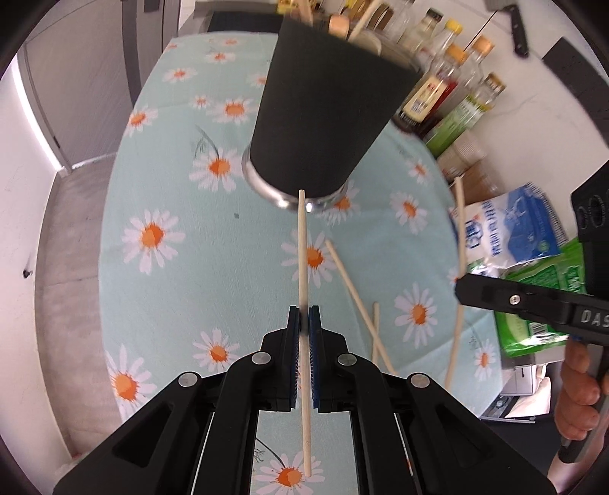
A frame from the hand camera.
In terms of depth, which comes first from the camera: the spot at pixel (354, 219) or the spot at pixel (417, 94)?
A: the spot at pixel (354, 219)
B: the spot at pixel (417, 94)
A
I want to know how far the spot at pixel (407, 114) is from the spot at pixel (417, 94).
A: 0.044 m
B: 0.083 m
A
hey which is further back, the spot at pixel (200, 157) or the spot at pixel (407, 114)
A: the spot at pixel (200, 157)
B: the spot at pixel (407, 114)
B
Quick one: the spot at pixel (273, 280) or the spot at pixel (443, 166), which is farther out from the camera?
A: the spot at pixel (273, 280)
B: the spot at pixel (443, 166)
B
